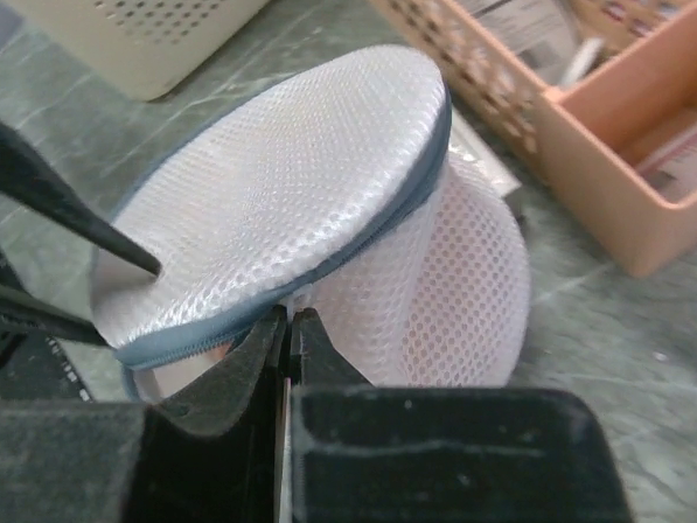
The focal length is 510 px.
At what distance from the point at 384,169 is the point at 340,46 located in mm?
278

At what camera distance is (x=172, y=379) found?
0.153 metres

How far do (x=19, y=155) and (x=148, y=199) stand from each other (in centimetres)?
6.6

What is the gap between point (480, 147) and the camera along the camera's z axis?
276 mm

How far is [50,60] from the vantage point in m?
0.524

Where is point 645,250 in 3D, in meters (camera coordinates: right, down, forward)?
(0.127, -0.005, 0.226)

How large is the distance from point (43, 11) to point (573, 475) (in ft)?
1.362

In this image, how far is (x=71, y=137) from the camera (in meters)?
0.466

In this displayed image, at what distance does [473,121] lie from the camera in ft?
1.047

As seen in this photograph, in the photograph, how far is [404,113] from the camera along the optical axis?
0.154 m

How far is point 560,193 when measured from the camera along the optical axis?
277 millimetres

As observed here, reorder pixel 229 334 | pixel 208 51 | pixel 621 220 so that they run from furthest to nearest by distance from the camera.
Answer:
pixel 208 51 > pixel 621 220 > pixel 229 334

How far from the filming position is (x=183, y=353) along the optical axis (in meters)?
0.138

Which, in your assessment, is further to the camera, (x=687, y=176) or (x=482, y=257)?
(x=687, y=176)

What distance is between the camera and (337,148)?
159 mm

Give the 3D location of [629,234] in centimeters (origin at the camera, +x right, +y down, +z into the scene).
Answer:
(12.2, -1.2, 22.7)

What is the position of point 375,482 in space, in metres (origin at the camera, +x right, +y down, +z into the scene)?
(0.002, 0.013, 0.031)

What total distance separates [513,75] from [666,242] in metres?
0.096

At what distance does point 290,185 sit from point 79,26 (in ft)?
0.966

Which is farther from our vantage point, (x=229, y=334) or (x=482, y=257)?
(x=482, y=257)

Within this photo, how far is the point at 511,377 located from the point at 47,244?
39.5cm

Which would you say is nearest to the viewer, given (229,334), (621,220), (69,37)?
(229,334)

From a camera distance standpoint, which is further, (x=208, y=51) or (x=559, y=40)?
(x=208, y=51)
